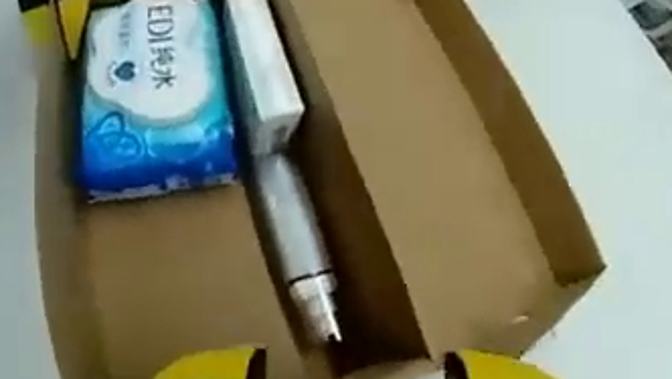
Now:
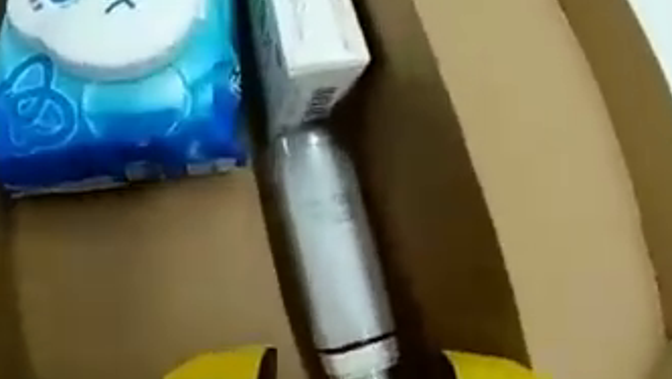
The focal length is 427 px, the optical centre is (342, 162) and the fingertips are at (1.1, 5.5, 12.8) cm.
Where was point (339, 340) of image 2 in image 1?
[298, 273]
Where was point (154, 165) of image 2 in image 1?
[184, 178]
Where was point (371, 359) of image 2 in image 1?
[319, 285]
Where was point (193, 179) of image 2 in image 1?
[205, 189]
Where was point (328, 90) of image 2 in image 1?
[283, 129]
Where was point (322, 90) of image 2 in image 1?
[279, 129]
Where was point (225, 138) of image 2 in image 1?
[227, 160]
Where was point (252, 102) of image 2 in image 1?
[240, 138]
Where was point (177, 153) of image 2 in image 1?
[199, 169]
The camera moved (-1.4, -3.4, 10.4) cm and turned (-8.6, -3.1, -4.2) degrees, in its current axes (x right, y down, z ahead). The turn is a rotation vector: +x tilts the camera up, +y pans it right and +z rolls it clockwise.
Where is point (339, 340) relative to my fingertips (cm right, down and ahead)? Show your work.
Match in image 1: (298, 273)
Lens distortion: small
Corrected for the turn = (298, 273) rotated by (8.6, 3.1, 4.2) degrees = (317, 204)
Parallax in y = 204 - 340 = -136 px
Pixels from centre = 204 - 162 = 42 px
Depth = (focal length · move down - pixels from centre · move ahead) / parallax = (427 · (-3.4) - 42 · 10.4) / (-136) = (-1451.8 - 436.8) / (-136) = -1888.6 / (-136) = 13.9 cm
Right of the camera ≈ -0.1 cm
Down from the camera ≈ 6.1 cm
Offset = (right, down, depth) - fingertips = (-0.1, 6.1, 13.9) - (1.1, 5.5, 12.8) = (-1.2, 0.6, 1.1) cm
Between the fingers? maybe
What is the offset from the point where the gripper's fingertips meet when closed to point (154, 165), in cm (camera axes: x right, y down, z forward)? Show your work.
Match in image 1: (184, 178)
Lens distortion: small
Corrected for the turn = (184, 178) rotated by (8.6, 3.1, 4.2) degrees = (210, 103)
Parallax in y = 103 - 165 = -62 px
Pixels from centre = 103 - 162 = -59 px
Depth = (focal length · move down - pixels from centre · move ahead) / parallax = (427 · (-3.4) - (-59) · 10.4) / (-62) = (-1451.8 - (-613.6)) / (-62) = -838.2 / (-62) = 13.5 cm
Right of the camera ≈ -6.4 cm
Down from the camera ≈ 0.1 cm
Offset = (right, down, depth) - fingertips = (-6.4, 0.1, 13.5) - (1.1, 5.5, 12.8) = (-7.5, -5.4, 0.7) cm
Between the fingers? no
